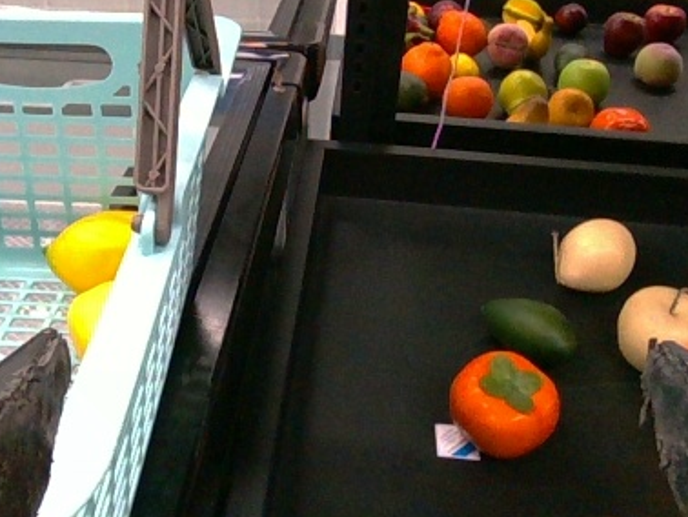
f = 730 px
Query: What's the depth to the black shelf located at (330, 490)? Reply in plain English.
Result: Around 0.585 metres.
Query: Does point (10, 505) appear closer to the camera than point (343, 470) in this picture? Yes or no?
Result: yes
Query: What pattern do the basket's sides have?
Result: The basket's sides have a lattice of small openings.
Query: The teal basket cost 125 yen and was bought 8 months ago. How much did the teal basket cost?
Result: The teal basket cost 125 yen.
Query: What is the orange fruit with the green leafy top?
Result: A persimmon
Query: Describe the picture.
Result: A light teal plastic basket holding yellow fruit sits beside a black shelf with a few fruits on it, with a pile of assorted fruit in the background.
